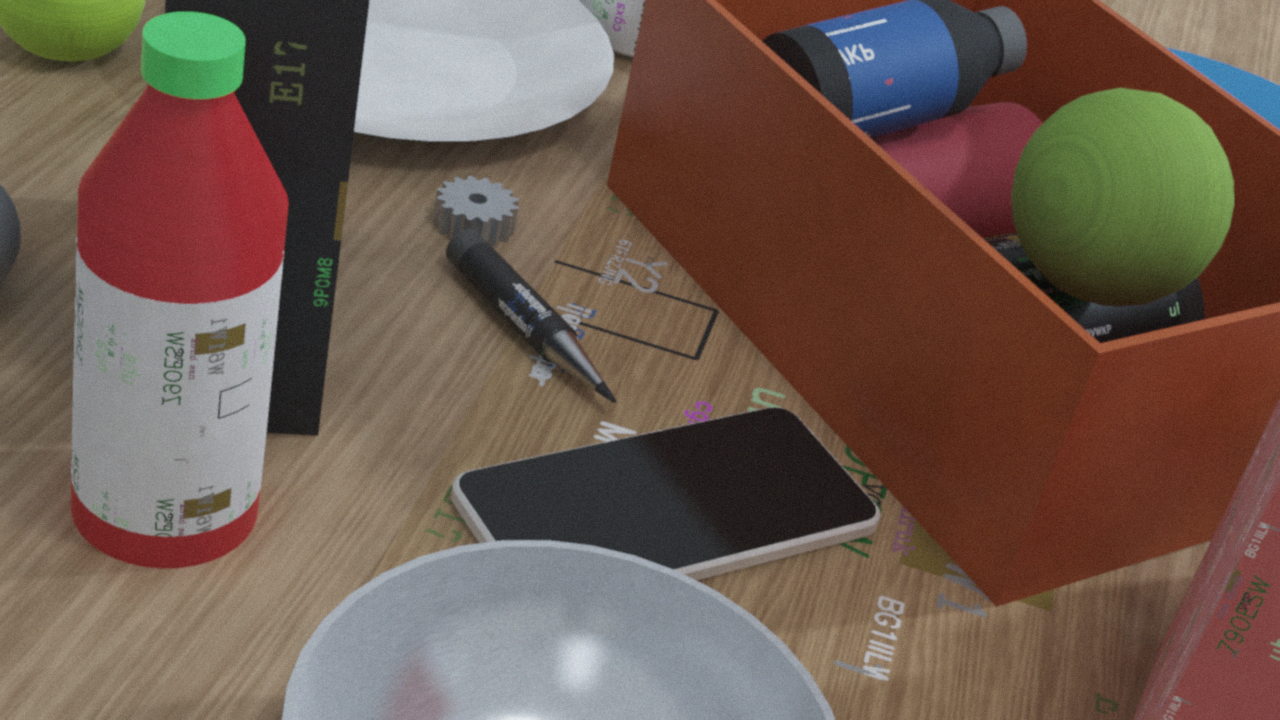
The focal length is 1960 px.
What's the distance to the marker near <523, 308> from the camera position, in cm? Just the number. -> 80.7
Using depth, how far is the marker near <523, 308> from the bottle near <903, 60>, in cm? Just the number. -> 19.4
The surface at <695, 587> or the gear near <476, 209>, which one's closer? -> surface at <695, 587>
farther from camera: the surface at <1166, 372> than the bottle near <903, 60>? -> no
